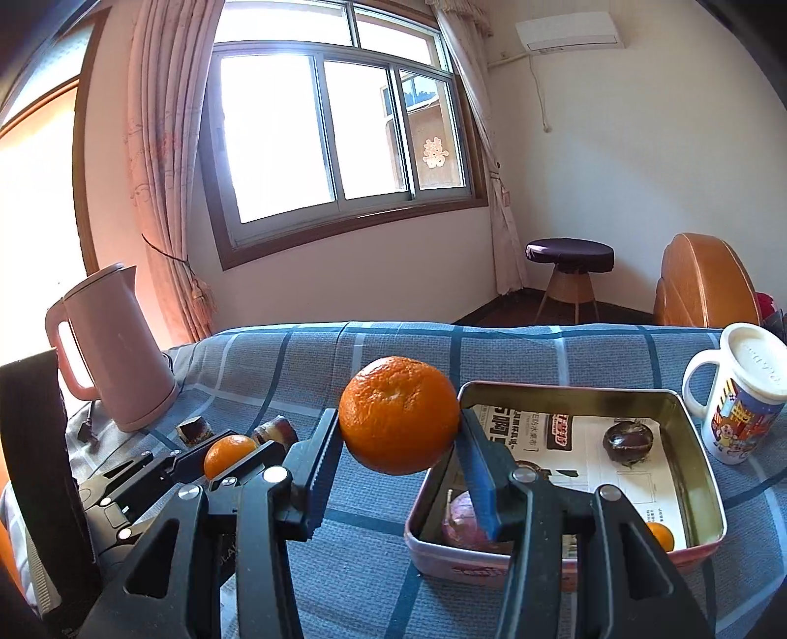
Operator: A helper must lay a rope straight from the camera to one object. Which requires the longest rope, the small orange-coloured fruit at (230, 449) or the pink kettle at (146, 387)?
Robot: the pink kettle
Operator: Suppose a depth-based mist overlay is applied to the picture. Which of the small orange fruit at (400, 407) or the small orange-coloured fruit at (230, 449) would be hidden less by the mist?
Robot: the small orange fruit
Operator: Would it be false to say the small orange fruit at (400, 407) is to the left of the pink kettle at (146, 387) from the camera's view?
Robot: yes
Operator: From the camera's view, can you rule out the pink kettle at (146, 387) being to the left of the small orange fruit at (400, 407)?
Robot: no
Operator: If the small orange fruit at (400, 407) were moved to exactly where the pink kettle at (146, 387) is, would it look smaller in the photo?
Robot: yes
